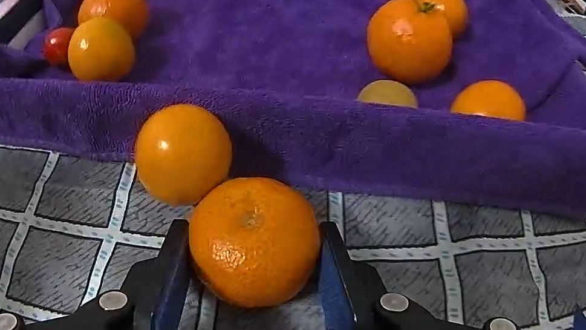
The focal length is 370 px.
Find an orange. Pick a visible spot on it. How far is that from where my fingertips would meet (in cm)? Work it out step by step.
Where the fingertips would meet: at (256, 238), depth ~ 12.9 cm
Orange: at (254, 238), depth ~ 9.9 cm
Ahead = object depth - fingertip depth = 9.9 - 12.9 = -3.0 cm
Right of the fingertips ~ -0.1 cm
Down from the fingertips ~ -0.8 cm
Straight-line distance = sqrt(ahead**2 + right**2 + down**2) = sqrt((-3.0)**2 + (-0.1)**2 + (-0.8)**2) = 3.1 cm
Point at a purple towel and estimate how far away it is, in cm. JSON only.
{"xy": [262, 6], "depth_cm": 22.0}
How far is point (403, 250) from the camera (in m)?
0.123
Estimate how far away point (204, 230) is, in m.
0.105
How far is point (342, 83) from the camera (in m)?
0.173
